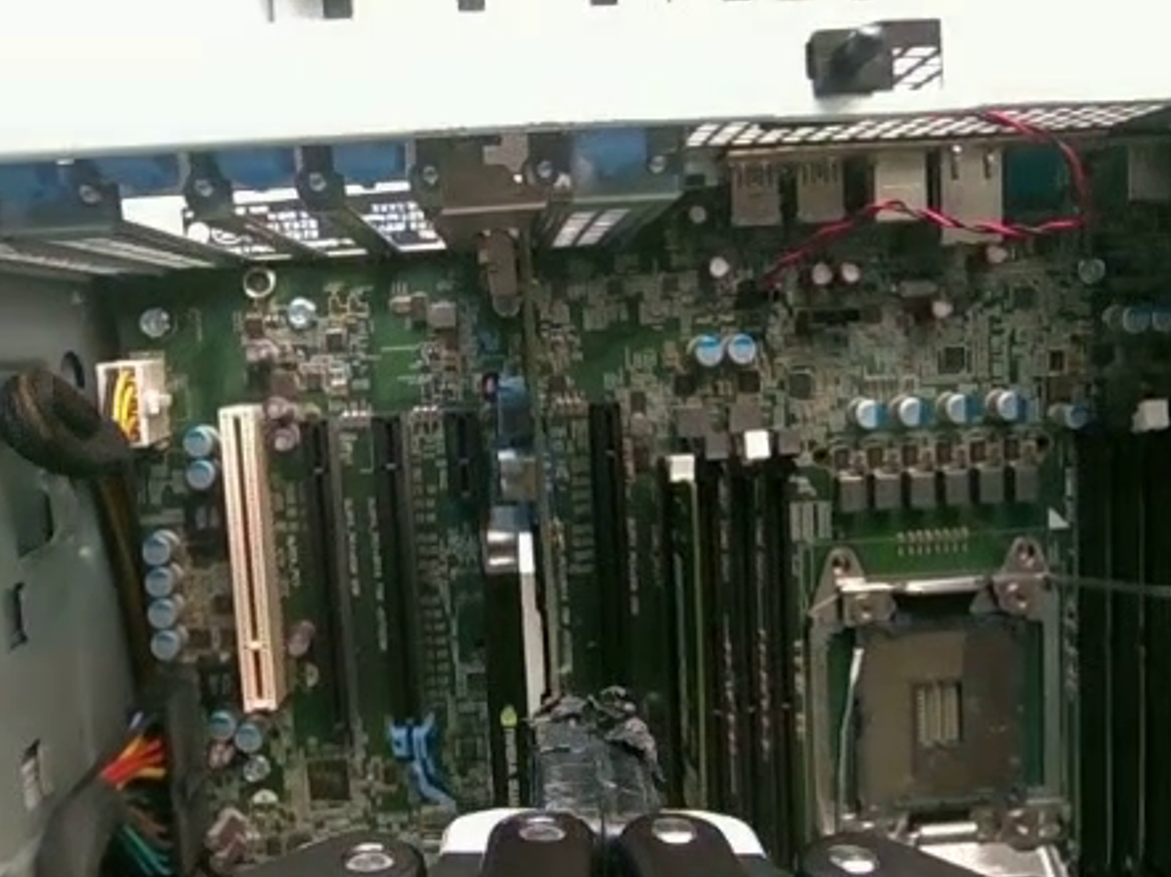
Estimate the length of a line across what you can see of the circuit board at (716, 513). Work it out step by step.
Actual size ≈ 26.8 cm
Opposite edges: (158, 551), (1075, 490)
Size in the image = √((1075 - 158)² + (551 - 490)²) = 919 px
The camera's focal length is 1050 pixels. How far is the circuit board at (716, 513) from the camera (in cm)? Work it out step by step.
Depth = focal length · actual size / size in the image = 1050 · 26.8 / 919 = 30.6 cm
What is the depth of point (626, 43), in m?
0.146
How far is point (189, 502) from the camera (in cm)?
29.8
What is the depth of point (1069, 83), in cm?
14.9
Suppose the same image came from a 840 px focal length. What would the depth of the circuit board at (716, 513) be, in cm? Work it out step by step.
Depth = focal length · actual size / size in the image = 840 · 26.8 / 919 = 24.5 cm
